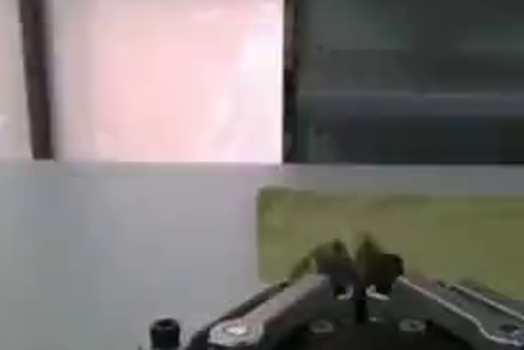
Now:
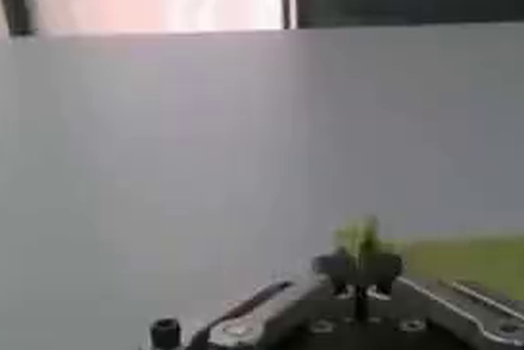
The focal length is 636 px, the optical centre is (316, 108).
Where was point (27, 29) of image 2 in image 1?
[50, 154]
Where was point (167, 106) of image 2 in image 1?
[129, 218]
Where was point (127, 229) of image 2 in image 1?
[72, 306]
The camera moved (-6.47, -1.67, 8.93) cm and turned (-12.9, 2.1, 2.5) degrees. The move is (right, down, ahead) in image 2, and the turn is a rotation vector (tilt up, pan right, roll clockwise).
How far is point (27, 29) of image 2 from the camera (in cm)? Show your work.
In image 1: (50, 154)
Lens distortion: small
Corrected for the turn = (50, 154) rotated by (12.9, -2.1, -2.5) degrees = (19, 22)
Shift in x = 19 − 27 = -8 px, too small to triangulate
Estimated depth ≈ 165.8 cm
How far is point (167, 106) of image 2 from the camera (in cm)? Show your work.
In image 1: (129, 218)
Lens distortion: small
Corrected for the turn = (129, 218) rotated by (12.9, -2.1, -2.5) degrees = (108, 83)
Shift in x = 108 − 167 = -59 px
Pixels from centre = 108 − 316 = -208 px
Depth = (focal length × move right − pixels from centre × move ahead) ÷ shift = (636 × (-6.47) − (-208) × 8.93) ÷ (-59) = (-4114.92 − (-1857.44)) ÷ (-59) = -2257.48 ÷ (-59) = 38.3 cm
